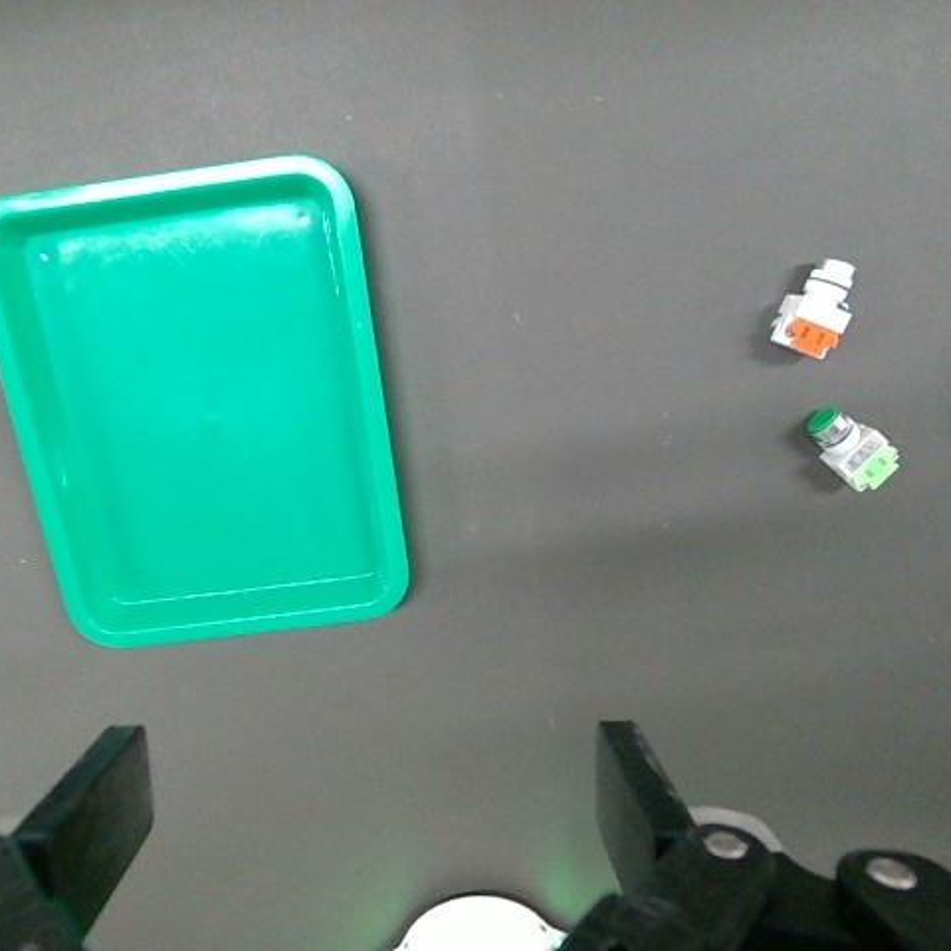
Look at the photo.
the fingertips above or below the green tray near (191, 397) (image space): below
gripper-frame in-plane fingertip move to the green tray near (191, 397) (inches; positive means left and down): (6.4, -3.6)
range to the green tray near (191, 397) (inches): 22.2
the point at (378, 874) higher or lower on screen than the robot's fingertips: lower
